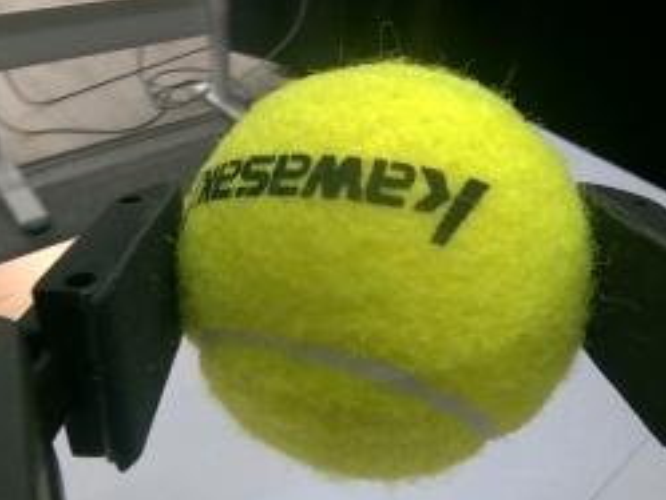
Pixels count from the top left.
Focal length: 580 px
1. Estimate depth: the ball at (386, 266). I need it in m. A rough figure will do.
0.08 m.
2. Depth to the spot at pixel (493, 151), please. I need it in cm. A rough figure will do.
8 cm.
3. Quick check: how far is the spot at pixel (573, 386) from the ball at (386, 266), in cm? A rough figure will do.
35 cm.
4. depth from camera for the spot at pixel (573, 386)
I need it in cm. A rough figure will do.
38 cm.
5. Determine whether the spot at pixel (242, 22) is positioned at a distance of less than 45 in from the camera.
No.
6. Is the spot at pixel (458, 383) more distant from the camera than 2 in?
Yes.
